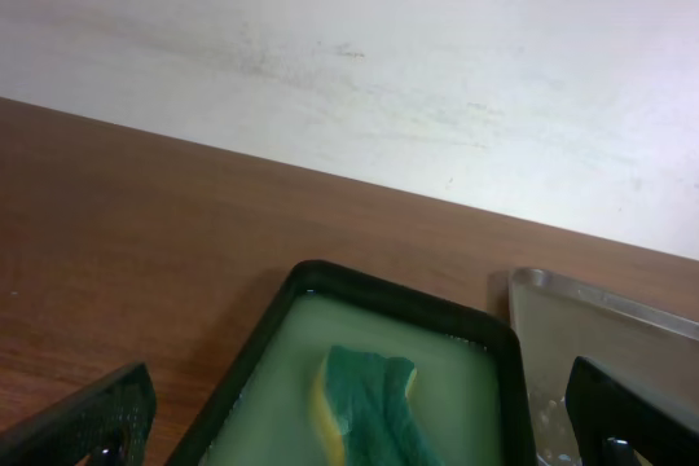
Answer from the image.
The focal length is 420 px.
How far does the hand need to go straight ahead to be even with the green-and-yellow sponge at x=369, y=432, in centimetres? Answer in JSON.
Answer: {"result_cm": 9.7}
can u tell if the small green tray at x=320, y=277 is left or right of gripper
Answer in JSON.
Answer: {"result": "left"}
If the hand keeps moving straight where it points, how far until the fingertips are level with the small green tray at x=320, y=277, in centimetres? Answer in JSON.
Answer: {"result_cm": 24.0}
